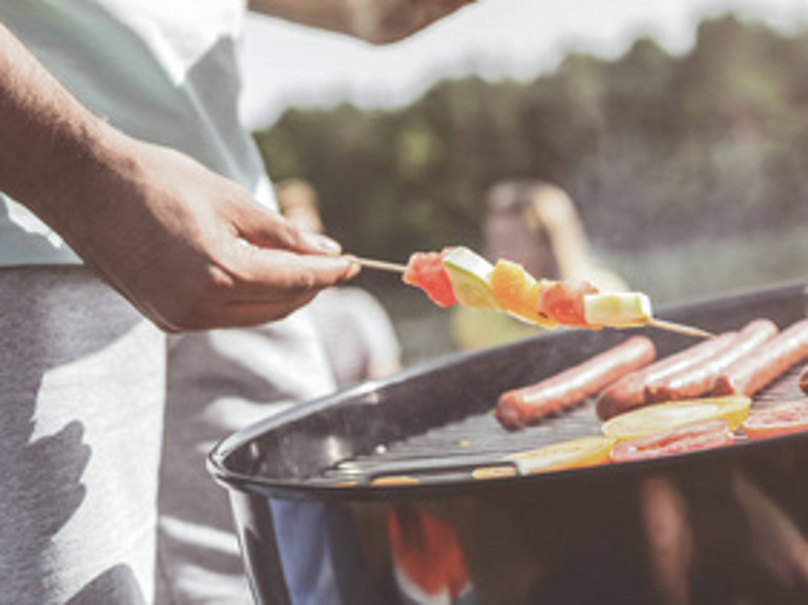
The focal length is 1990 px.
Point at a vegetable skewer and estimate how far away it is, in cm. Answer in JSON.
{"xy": [531, 313], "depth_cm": 99.4}
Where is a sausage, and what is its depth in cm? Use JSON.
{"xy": [574, 382], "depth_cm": 108.7}
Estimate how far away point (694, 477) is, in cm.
79.5
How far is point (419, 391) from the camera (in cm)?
111.7
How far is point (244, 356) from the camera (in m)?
1.081
